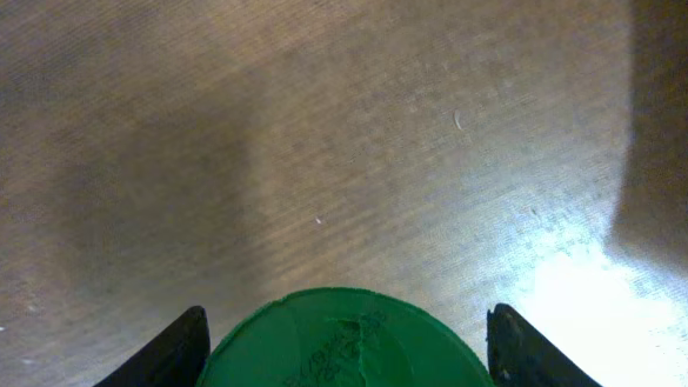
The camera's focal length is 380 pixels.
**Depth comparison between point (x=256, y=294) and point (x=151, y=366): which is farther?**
point (x=256, y=294)

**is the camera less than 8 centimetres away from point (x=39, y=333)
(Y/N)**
N

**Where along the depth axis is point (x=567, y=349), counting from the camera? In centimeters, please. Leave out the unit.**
19.9

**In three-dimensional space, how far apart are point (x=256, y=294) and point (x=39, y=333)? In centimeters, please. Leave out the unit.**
10.8

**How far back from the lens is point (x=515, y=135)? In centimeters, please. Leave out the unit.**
17.6

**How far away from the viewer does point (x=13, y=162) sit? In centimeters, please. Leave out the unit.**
17.0

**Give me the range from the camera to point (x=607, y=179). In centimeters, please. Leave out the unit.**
18.2

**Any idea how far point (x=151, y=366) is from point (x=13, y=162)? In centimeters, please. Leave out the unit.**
16.1

